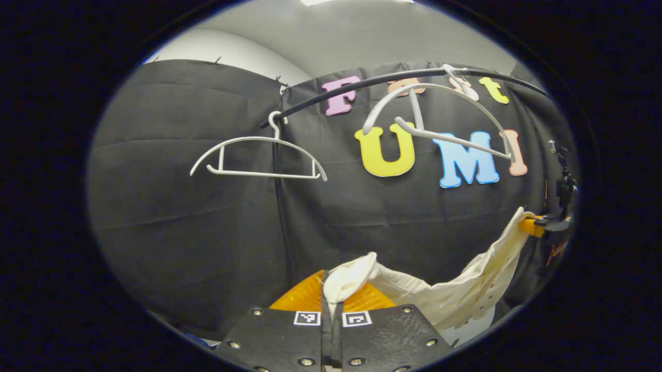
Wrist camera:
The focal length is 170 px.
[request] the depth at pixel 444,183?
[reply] Close to 0.658 meters.
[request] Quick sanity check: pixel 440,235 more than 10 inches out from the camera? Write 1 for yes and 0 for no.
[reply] 1
